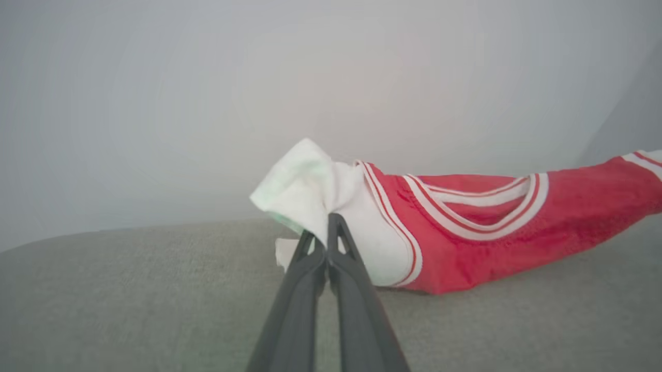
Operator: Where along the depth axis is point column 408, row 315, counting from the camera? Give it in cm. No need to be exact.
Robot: approx. 18 cm
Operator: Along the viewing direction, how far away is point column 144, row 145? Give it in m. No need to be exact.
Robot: approx. 0.32 m
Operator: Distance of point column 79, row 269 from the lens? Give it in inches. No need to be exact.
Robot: approx. 8 in
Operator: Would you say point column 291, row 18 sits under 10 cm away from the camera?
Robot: no
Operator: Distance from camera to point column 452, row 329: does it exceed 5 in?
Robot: yes
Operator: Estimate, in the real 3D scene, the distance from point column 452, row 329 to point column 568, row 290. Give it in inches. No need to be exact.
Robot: approx. 5 in
